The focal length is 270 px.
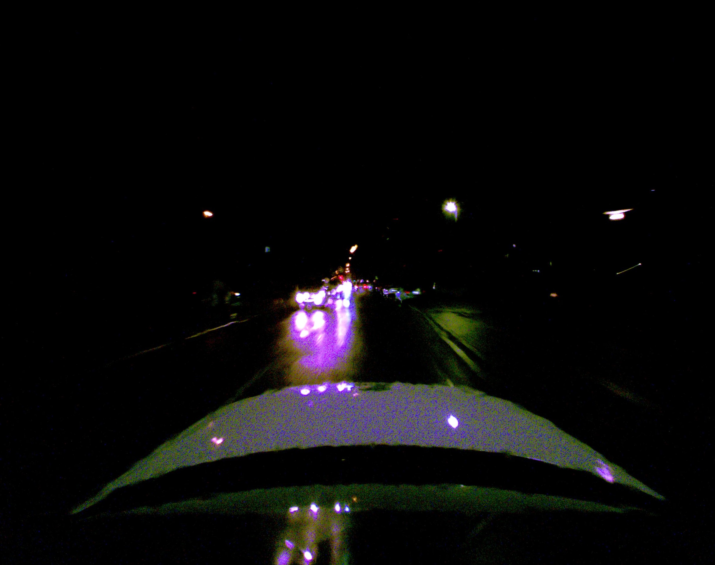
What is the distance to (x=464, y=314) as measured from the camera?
1278 centimetres

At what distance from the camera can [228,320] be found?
1169 cm

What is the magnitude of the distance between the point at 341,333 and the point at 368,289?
5724 centimetres

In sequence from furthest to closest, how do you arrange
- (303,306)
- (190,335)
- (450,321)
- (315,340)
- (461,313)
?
(303,306)
(461,313)
(450,321)
(190,335)
(315,340)

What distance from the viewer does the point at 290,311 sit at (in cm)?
1549

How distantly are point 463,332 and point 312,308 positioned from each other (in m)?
11.3

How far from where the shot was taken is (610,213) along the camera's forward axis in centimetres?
1345

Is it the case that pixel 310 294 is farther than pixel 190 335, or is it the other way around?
pixel 310 294

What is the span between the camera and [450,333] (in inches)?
303

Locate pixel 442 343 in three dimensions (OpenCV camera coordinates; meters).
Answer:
(2.10, 1.49, 6.71)

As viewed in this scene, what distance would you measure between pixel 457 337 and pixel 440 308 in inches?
411

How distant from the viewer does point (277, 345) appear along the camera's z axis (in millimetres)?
6960

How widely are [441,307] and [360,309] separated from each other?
544 centimetres

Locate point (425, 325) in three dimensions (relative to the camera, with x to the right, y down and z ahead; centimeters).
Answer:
(238, 149, 944)

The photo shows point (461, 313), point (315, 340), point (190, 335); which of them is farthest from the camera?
point (461, 313)

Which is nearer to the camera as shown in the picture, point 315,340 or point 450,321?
point 315,340

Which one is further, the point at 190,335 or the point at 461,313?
the point at 461,313

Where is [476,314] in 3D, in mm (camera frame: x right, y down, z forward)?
(5639, 1490, 12756)

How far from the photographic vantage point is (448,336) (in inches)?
296

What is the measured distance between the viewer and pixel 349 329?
881 centimetres

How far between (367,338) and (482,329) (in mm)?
3702

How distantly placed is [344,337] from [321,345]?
111 centimetres

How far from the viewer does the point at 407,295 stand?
21.3 metres
